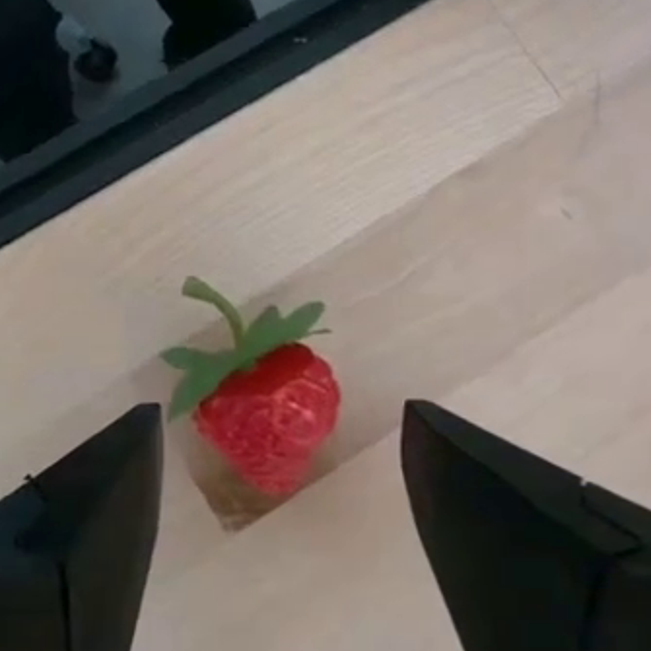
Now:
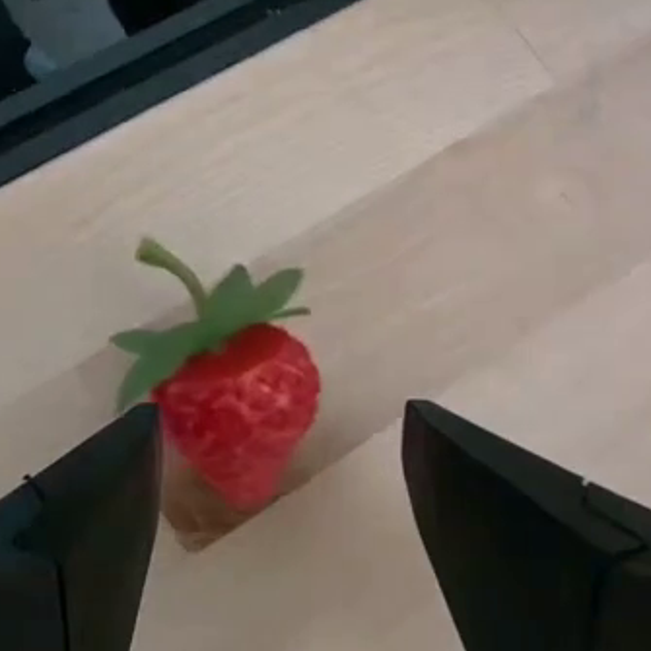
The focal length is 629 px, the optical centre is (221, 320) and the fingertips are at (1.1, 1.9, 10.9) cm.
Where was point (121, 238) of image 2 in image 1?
[167, 259]
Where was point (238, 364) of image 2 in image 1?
[269, 382]
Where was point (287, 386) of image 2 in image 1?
[311, 401]
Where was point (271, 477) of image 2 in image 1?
[296, 473]
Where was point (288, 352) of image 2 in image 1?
[312, 371]
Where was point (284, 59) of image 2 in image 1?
[310, 88]
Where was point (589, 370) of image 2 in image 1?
[584, 372]
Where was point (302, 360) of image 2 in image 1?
[324, 377]
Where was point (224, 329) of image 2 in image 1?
[257, 351]
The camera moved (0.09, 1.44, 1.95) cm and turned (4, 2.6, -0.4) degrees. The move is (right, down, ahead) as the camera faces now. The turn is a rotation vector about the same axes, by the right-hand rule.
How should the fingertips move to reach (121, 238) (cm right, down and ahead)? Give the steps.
Same point in image 1: (167, 259)
Lens distortion: small
Without the rotation = (167, 259) rotated by (-4, -2.6, 0.4) degrees = (139, 302)
Disparity in y = 302 - 238 = 64 px
Pixels from centre = 302 - 320 = -18 px
Depth = (focal length * move down - pixels from centre * move ahead) / disparity = (629 * 1.44 - (-18) * 1.95) / 64 = (905.76 - (-35.1)) / 64 = 940.86 / 64 = 14.7 cm
Right of the camera = (x - centre x) * depth / focal length = (121 - 221) * 14.7 / 629 = -2.3 cm
Down from the camera = (y - centre y) * depth / focal length = (238 - 320) * 14.7 / 629 = -1.9 cm
From the fingertips = (right, down, depth) - fingertips = (-2.3, -1.9, 14.7) - (1.1, 1.9, 10.9) = (-3.4, -3.8, 3.8) cm
Would closing now pinch that exact spot? no
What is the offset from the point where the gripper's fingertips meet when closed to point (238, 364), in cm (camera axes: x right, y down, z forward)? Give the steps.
Same point in image 1: (269, 382)
Lens distortion: small
Without the rotation = (269, 382) rotated by (-4, -2.6, 0.4) degrees = (240, 427)
Disparity in y = 427 - 364 = 63 px
Pixels from centre = 427 - 320 = 107 px
Depth = (focal length * move down - pixels from centre * move ahead) / disparity = (629 * 1.44 - 107 * 1.95) / 63 = (905.76 - 208.65) / 63 = 697.11 / 63 = 11.1 cm
Right of the camera = (x - centre x) * depth / focal length = (238 - 221) * 11.1 / 629 = 0.3 cm
Down from the camera = (y - centre y) * depth / focal length = (364 - 320) * 11.1 / 629 = 0.8 cm
From the fingertips = (right, down, depth) - fingertips = (0.3, 0.8, 11.1) - (1.1, 1.9, 10.9) = (-0.8, -1.1, 0.2) cm
Would closing now pinch that exact spot? maybe
